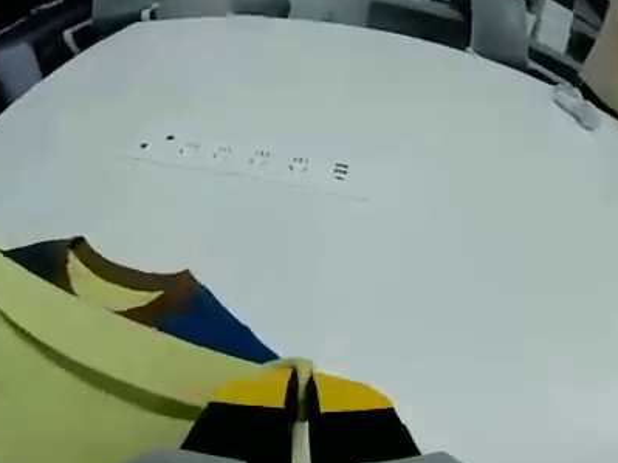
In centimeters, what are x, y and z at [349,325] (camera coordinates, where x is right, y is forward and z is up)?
(2.8, 21.9, -6.6)

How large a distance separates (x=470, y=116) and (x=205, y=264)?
0.43 metres

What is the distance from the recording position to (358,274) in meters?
0.25

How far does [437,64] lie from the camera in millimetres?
571

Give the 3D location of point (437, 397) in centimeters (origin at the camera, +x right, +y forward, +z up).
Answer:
(8.7, 18.7, -11.1)

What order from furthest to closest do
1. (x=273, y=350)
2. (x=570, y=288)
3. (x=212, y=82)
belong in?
(x=212, y=82) → (x=570, y=288) → (x=273, y=350)

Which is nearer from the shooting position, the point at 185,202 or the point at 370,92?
the point at 185,202

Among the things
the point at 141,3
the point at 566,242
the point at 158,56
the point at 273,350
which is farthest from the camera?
the point at 141,3

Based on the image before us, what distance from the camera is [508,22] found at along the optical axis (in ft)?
3.65

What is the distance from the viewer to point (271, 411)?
0.262 feet

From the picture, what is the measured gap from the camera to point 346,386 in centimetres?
9.5

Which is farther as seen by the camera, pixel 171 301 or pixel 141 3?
pixel 141 3

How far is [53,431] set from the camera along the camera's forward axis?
0.432 feet

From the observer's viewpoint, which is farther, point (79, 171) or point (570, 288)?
point (79, 171)

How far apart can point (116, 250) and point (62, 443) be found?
0.17 m

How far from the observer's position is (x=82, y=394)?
0.15m

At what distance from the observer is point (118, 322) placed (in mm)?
155

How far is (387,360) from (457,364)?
53 mm

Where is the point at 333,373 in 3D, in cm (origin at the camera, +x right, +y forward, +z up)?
(1.7, 19.6, -9.2)

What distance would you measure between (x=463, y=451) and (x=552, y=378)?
0.10 meters

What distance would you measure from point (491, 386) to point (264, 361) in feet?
0.54

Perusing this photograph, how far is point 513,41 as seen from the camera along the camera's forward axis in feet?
3.84

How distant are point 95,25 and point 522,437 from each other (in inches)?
95.64
